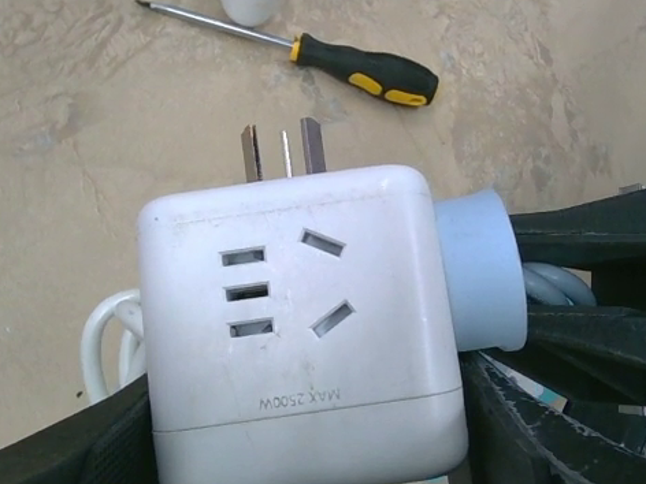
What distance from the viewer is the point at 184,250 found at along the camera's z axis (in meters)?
0.11

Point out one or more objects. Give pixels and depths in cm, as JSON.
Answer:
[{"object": "screwdriver", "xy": [360, 69], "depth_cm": 38.5}, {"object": "white cube socket", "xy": [299, 337], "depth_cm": 10.3}]

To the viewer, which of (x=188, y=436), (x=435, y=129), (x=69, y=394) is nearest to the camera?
(x=188, y=436)

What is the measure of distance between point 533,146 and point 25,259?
0.35m

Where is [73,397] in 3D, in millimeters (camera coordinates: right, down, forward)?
(-125, 78, 300)

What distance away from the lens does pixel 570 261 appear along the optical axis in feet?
0.54

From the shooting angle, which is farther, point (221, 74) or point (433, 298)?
point (221, 74)

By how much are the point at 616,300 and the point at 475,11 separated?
14.06 inches

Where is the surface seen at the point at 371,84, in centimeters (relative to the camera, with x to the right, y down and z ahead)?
(3.3, -10.4, 39.0)

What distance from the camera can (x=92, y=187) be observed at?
0.33m

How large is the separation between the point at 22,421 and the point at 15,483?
0.25 metres

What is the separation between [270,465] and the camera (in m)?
0.10

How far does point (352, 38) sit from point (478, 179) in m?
0.13

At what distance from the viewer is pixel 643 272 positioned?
6.50 inches

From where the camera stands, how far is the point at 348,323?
103 mm

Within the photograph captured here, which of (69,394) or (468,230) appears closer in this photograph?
(468,230)

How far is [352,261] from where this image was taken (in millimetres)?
106

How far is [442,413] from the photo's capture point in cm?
10.1
